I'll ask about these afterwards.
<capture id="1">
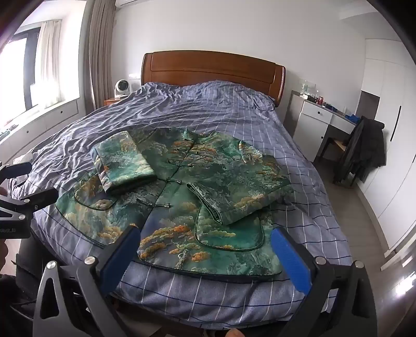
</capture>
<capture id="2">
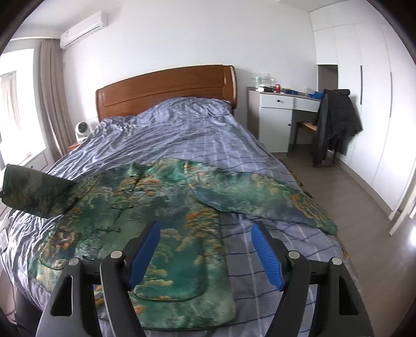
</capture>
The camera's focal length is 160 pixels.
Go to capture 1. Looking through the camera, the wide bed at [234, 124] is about 3.0 feet away.
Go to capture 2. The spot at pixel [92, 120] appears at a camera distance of 6.1 feet.
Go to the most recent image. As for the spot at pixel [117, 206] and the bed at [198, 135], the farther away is the bed at [198, 135].
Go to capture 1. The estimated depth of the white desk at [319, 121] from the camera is 4.5 feet.
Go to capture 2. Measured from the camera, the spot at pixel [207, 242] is 1.0 feet away.
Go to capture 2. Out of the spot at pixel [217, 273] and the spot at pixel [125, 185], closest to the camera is the spot at pixel [217, 273].
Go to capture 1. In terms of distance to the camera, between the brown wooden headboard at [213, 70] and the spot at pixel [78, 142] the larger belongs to the brown wooden headboard at [213, 70].
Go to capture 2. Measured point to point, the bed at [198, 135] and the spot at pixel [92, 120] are 6.4 feet apart.
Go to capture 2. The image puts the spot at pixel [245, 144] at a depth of 2.6 feet.
